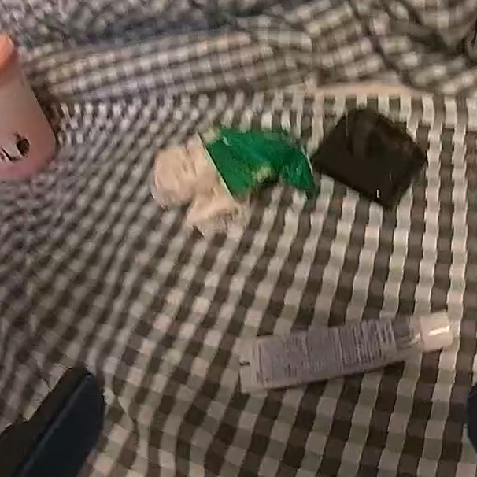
Ignoring the half of the frame that the white tube is missing from, which half remains to look at, right or left?
=> right
If this photo were mirrored side-to-side, on which side of centre would the white tube be: right or left?
=> left
